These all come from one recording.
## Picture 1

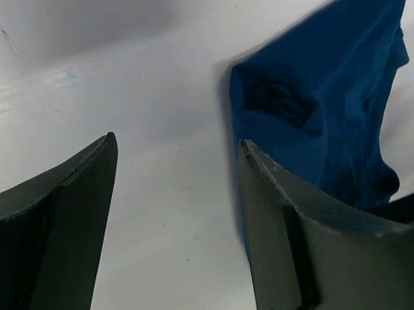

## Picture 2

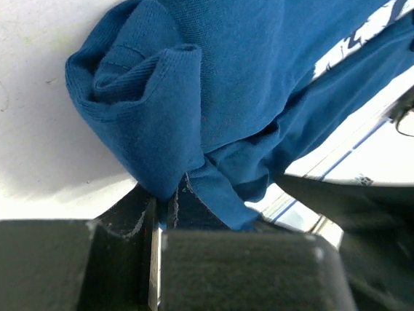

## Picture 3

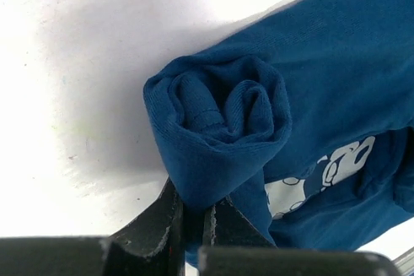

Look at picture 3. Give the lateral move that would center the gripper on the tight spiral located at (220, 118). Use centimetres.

0.8cm to the right, roughly.

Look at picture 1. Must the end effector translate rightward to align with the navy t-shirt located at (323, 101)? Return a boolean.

true

